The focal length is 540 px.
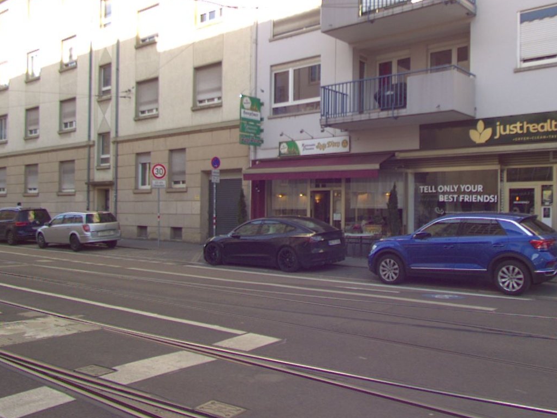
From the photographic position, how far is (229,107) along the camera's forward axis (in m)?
21.2

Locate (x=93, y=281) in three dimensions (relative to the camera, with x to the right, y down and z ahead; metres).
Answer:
(-3.82, 1.46, 11.49)

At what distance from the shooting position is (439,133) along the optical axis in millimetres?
15321

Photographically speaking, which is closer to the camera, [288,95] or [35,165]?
[288,95]

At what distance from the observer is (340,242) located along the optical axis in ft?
46.5

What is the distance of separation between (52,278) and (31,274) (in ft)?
3.37

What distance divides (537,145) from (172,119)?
15104 millimetres

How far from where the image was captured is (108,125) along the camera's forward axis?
1061 inches

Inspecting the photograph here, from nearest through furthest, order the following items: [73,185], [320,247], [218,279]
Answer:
[218,279] → [320,247] → [73,185]

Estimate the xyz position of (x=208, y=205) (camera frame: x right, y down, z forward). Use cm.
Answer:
(-282, -16, 2251)

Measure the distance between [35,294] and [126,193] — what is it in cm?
1660

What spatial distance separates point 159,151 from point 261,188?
6213 mm

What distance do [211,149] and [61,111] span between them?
503 inches

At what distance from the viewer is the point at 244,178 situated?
19.4m

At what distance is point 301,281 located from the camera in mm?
12249

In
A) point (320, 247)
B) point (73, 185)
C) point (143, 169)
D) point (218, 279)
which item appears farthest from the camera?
point (73, 185)

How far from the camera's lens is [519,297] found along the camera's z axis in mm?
9524

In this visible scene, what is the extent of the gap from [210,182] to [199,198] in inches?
149

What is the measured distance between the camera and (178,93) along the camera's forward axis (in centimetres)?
2326

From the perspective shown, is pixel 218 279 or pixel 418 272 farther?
pixel 218 279

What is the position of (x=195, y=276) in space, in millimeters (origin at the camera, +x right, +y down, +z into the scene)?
(-1948, 1539, 12940)

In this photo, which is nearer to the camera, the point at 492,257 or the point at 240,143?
the point at 492,257

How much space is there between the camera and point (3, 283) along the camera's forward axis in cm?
1114
